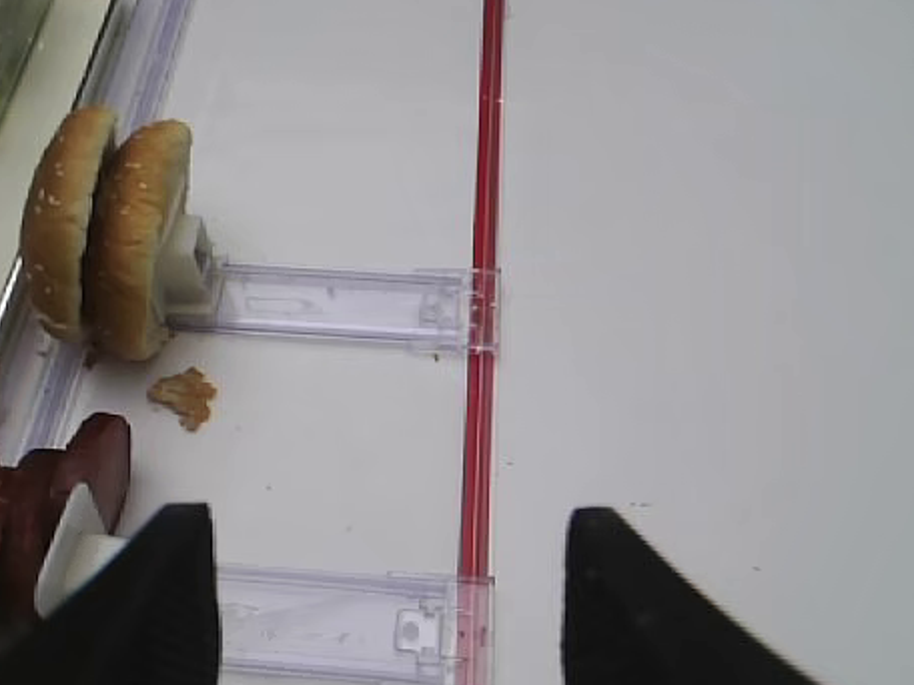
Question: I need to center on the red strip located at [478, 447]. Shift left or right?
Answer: right

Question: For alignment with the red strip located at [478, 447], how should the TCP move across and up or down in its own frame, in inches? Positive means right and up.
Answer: [1.3, -4.2]

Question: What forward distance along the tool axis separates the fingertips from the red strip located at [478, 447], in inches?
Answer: 8.8

